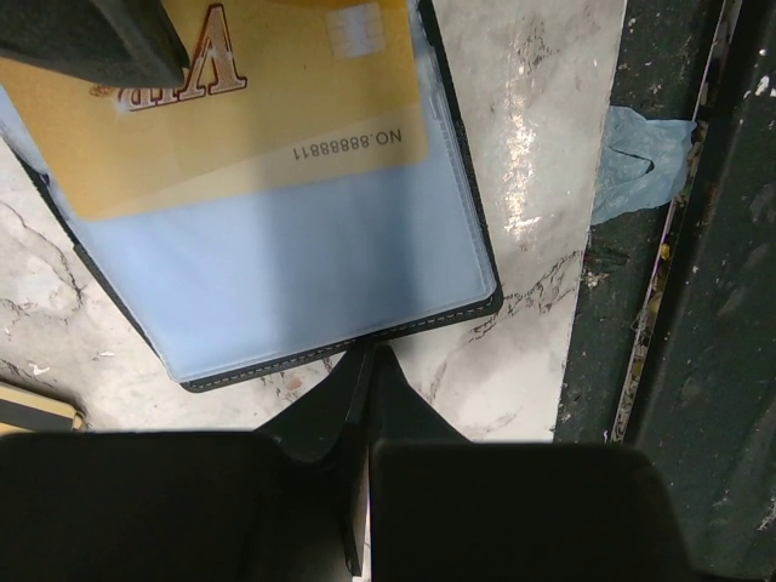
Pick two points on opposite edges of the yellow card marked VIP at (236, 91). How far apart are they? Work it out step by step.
Actual size: about 8.3 cm
Opposite edges: (27, 128), (412, 60)
Size in the image = sqrt((412 - 27)^2 + (128 - 60)^2) = 391 px
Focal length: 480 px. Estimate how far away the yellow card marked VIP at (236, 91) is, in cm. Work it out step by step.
Depth = focal length * actual size / size in the image = 480 * 8.3 / 391 = 10.2 cm
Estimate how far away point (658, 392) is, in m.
0.165
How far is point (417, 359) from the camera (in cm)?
15.4
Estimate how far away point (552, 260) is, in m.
0.134
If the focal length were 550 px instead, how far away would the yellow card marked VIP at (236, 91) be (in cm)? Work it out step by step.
Depth = focal length * actual size / size in the image = 550 * 8.3 / 391 = 11.7 cm
